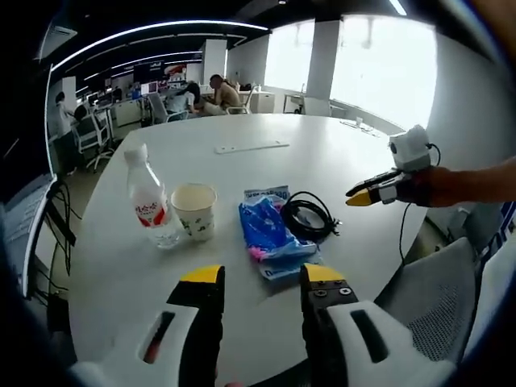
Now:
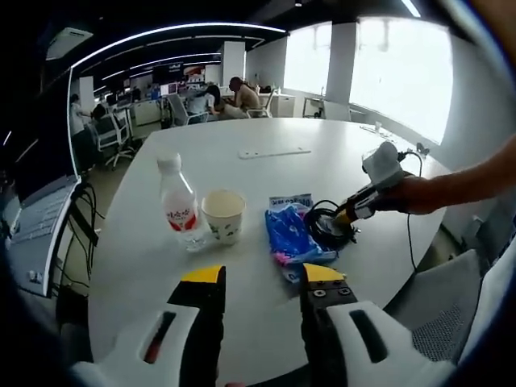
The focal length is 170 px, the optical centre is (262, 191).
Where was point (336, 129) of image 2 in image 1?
[316, 124]
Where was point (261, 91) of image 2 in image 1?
[241, 89]
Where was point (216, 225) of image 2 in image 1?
[186, 220]
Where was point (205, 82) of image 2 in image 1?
[186, 81]
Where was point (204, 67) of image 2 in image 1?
[185, 65]
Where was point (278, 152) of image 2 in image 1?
[256, 146]
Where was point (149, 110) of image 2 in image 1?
[130, 109]
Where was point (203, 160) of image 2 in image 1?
[179, 156]
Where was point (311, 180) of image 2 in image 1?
[289, 172]
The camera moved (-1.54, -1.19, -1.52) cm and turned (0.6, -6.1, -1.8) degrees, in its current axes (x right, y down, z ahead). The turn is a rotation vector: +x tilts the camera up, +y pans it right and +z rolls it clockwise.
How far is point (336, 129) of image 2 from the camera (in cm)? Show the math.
Match in image 1: (316, 124)
Lens distortion: too large to triangulate
Depth by eye ≈ 107.1 cm
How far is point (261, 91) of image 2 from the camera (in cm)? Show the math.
Match in image 1: (241, 89)
Lens distortion: too large to triangulate
Depth by eye ≈ 313.2 cm
